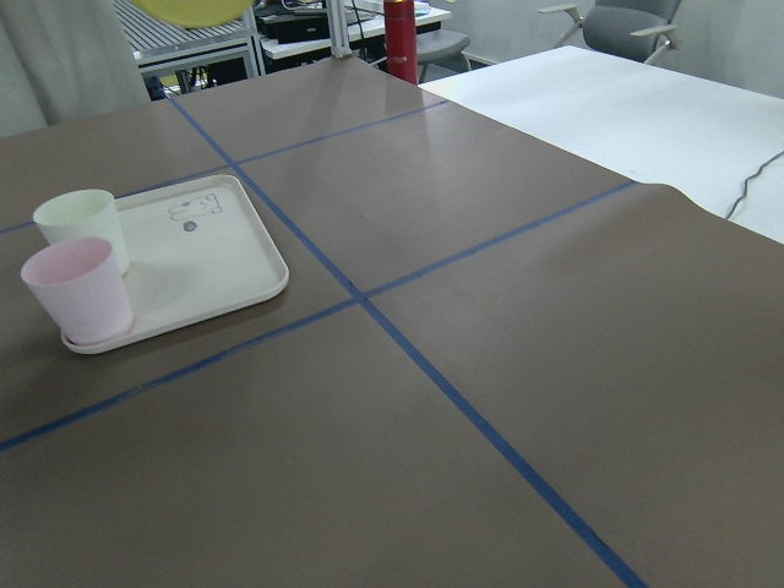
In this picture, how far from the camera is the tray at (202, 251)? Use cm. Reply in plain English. Measured from the camera, the tray at (202, 251) is 65.6 centimeters away.
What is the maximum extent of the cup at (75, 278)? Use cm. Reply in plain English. The maximum extent of the cup at (75, 278) is roughly 10.0 centimeters.
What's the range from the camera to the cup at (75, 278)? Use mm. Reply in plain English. Seen from the camera, the cup at (75, 278) lies at a depth of 481 millimeters.
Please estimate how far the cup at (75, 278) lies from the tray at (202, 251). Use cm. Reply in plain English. The estimated distance from the tray at (202, 251) to the cup at (75, 278) is 18.6 centimeters.
